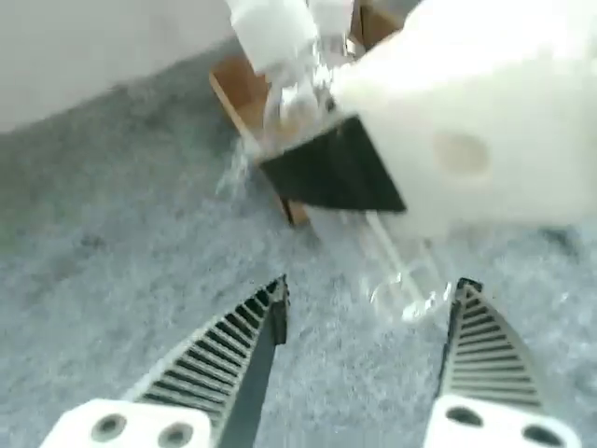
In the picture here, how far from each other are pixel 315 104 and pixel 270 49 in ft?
0.072

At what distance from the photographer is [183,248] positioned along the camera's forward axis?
0.967 ft

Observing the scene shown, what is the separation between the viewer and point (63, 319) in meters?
0.280

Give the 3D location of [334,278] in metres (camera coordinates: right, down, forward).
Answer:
(0.022, 0.033, 0.257)

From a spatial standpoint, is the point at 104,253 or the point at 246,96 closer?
the point at 104,253

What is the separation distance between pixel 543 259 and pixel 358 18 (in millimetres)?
253

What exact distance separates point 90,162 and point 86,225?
0.242ft

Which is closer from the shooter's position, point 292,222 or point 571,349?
point 571,349

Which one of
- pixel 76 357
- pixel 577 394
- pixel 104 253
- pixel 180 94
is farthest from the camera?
pixel 180 94

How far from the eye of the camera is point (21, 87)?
0.409 meters

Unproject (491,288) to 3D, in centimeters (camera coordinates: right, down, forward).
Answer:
(10.7, 3.6, 23.4)

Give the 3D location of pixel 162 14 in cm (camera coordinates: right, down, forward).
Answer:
(-13.1, -20.3, 41.0)

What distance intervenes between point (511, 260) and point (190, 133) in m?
0.270

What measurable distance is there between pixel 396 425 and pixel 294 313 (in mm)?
81

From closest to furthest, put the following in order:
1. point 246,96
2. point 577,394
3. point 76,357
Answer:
point 577,394 → point 76,357 → point 246,96

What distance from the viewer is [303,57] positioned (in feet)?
0.430

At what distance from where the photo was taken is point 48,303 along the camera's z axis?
0.953ft

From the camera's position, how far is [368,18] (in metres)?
0.361

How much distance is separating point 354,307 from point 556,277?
0.363 feet

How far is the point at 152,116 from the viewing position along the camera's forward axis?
396mm

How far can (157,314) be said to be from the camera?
26.8 centimetres

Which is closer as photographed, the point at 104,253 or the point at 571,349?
the point at 571,349

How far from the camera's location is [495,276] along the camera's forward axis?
0.778ft
